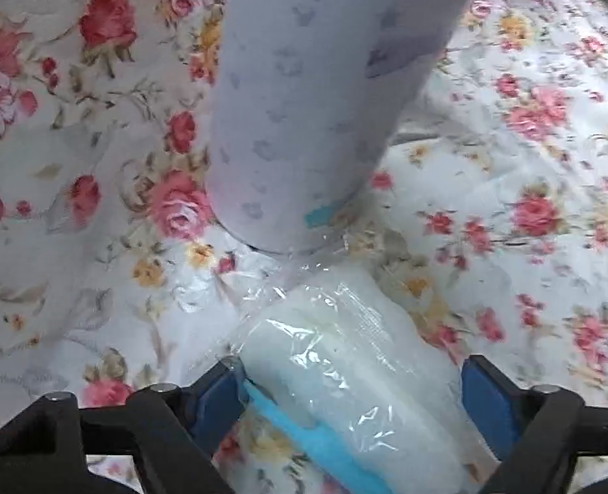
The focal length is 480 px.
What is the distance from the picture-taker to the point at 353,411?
0.129 metres

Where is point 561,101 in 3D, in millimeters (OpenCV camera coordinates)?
(159, -93, 262)

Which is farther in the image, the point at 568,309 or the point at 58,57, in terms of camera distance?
the point at 568,309

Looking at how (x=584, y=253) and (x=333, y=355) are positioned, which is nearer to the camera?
(x=333, y=355)

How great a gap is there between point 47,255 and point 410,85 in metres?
0.117

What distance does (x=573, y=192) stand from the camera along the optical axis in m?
0.227

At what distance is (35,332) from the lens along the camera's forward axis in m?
0.131

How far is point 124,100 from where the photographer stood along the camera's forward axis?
15.5 cm

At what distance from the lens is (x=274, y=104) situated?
122 mm

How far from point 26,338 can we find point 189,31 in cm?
12.9

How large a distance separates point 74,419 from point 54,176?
0.082 meters

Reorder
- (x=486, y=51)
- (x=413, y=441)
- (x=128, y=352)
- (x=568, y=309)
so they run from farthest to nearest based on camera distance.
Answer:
(x=486, y=51) > (x=568, y=309) > (x=128, y=352) > (x=413, y=441)

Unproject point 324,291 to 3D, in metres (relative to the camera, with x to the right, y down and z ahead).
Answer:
(0.006, 0.014, 0.150)

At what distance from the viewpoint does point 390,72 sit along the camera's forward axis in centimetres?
10.9

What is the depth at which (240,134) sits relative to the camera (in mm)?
140

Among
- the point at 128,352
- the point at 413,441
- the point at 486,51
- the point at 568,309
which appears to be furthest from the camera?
the point at 486,51

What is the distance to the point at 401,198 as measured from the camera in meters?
0.206

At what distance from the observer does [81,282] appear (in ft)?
0.475

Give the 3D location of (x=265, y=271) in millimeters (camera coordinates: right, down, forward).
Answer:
(-14, 9, 178)

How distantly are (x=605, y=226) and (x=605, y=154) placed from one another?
6.6cm

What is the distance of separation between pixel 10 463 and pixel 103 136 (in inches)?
4.42

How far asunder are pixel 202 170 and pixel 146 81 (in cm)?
4.3

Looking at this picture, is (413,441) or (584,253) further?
(584,253)
